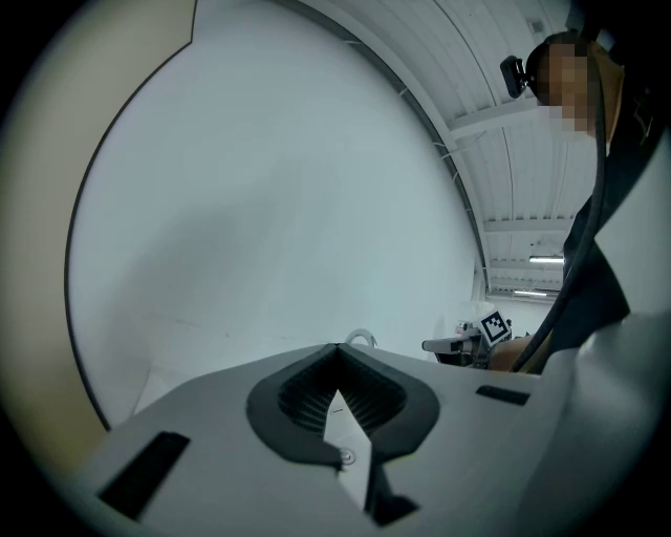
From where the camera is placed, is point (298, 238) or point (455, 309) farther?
point (455, 309)

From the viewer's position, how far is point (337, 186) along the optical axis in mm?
539

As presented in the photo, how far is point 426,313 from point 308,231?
1000 mm

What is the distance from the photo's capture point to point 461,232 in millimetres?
1691

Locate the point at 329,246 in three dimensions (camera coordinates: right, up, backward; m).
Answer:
(-0.021, 0.073, -0.528)

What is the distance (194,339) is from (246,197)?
1.268 ft

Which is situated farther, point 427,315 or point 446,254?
point 446,254

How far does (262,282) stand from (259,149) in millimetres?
387

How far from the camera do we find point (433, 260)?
42.11 inches

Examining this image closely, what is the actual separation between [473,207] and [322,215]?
7.889 feet

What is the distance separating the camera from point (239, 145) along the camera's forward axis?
33.5cm

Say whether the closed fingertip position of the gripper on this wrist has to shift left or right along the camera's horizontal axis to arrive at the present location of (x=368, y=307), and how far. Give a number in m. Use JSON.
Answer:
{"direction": "right", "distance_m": 0.129}

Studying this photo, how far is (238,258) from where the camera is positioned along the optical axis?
36.5cm

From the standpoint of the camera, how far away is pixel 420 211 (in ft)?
3.08

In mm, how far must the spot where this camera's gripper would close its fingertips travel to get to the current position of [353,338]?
397

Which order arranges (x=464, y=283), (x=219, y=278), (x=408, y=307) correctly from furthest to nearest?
(x=464, y=283) > (x=408, y=307) > (x=219, y=278)

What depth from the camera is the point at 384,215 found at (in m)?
0.70

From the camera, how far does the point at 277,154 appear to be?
1.323 ft

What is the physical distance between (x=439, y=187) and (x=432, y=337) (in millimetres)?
1329

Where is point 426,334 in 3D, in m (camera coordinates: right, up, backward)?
(0.676, -0.492, -1.048)

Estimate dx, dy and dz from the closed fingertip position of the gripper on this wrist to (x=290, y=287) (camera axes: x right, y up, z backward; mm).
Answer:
(-139, -3, -342)

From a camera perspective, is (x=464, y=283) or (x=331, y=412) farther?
(x=464, y=283)

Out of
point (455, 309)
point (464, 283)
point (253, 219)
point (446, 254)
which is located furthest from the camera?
point (464, 283)

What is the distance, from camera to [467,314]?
936 millimetres

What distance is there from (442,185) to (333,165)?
1358 millimetres

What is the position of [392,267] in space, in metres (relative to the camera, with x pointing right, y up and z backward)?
(0.275, 0.003, -0.745)

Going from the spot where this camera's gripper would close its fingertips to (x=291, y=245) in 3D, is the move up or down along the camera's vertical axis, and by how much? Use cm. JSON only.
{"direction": "up", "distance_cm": 12.0}
